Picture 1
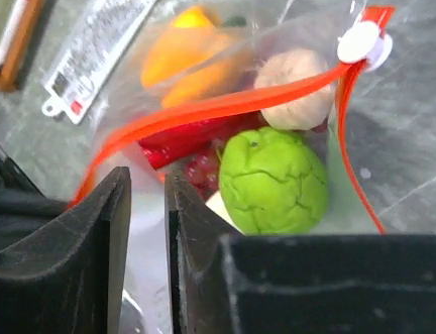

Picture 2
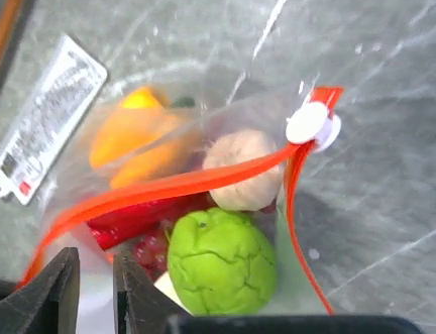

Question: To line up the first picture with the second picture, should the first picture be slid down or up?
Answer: down

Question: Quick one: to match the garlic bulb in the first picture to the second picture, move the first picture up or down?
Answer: down

